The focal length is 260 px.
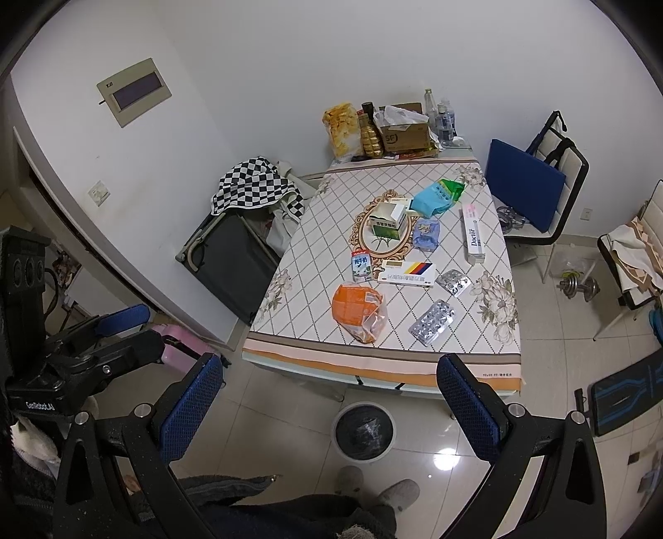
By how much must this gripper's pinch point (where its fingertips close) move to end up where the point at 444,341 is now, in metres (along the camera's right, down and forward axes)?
(0.242, 0.089, 0.362)

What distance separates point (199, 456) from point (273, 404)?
637 mm

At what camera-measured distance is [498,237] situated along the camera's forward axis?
593mm

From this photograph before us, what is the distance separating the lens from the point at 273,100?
3.489 ft

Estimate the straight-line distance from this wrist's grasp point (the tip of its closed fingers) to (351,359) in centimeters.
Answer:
43.6

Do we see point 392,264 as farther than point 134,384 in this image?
No

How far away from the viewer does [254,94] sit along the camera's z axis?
40.96 inches

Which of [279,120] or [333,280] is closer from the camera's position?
[333,280]

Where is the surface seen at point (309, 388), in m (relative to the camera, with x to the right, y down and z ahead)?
(-0.102, 0.555, 1.256)

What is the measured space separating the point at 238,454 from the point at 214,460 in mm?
189

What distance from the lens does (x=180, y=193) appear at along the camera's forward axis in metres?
1.117

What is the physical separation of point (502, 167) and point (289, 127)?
1128 millimetres

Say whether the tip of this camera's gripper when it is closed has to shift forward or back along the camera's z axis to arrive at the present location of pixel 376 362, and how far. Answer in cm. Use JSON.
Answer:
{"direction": "forward", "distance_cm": 38.9}

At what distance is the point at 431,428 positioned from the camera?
94.1 centimetres

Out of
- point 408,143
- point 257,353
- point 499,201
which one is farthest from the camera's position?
point 499,201

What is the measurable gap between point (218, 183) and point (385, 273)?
1.192 meters

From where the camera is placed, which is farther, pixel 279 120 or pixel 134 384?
pixel 134 384

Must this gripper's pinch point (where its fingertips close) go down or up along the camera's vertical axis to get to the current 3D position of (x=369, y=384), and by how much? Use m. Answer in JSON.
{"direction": "down", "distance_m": 0.175}

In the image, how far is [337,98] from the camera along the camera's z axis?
1.002 m

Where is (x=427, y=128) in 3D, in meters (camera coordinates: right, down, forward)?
(0.388, -0.609, 0.829)

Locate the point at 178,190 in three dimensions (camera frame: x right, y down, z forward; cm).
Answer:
(-78.4, -47.4, 110.1)

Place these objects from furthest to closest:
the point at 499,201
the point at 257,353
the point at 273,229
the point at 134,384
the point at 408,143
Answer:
1. the point at 134,384
2. the point at 273,229
3. the point at 499,201
4. the point at 408,143
5. the point at 257,353

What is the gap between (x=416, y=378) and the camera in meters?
0.468

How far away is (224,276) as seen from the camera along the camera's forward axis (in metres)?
1.320

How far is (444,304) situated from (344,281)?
0.266 metres

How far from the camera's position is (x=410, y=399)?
3.484 feet

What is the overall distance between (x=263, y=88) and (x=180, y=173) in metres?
0.621
